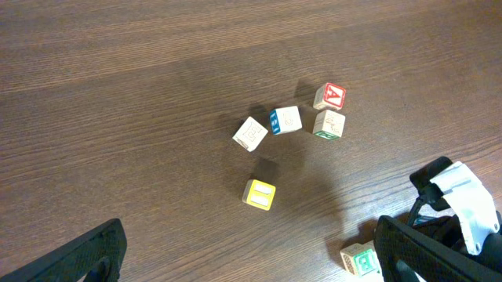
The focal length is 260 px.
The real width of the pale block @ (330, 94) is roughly 3.9 cm.
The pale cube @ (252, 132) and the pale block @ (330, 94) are 12.5 cm apart.
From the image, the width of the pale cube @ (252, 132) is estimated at 2.9 cm.
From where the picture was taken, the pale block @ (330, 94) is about 35.0 cm away.
